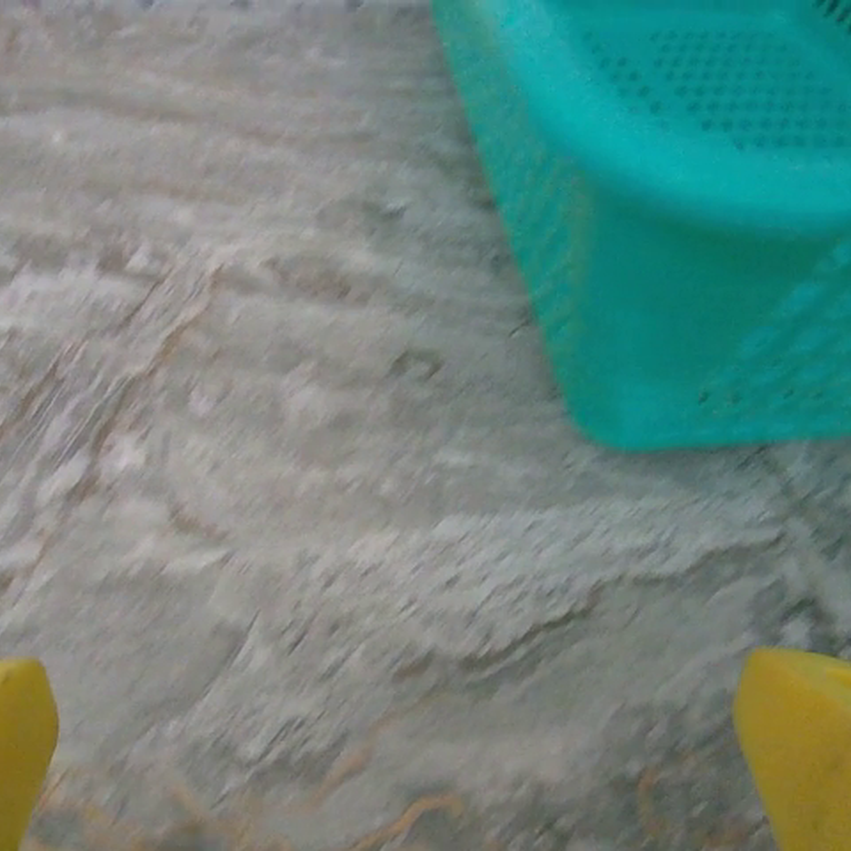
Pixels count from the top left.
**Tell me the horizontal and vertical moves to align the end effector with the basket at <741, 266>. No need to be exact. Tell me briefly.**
The move is 6 cm right and 5 cm up.

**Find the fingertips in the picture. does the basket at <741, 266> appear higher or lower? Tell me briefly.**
The basket at <741, 266> is higher in the picture.

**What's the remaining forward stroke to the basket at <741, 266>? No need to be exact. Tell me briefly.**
Around 5 cm forward.

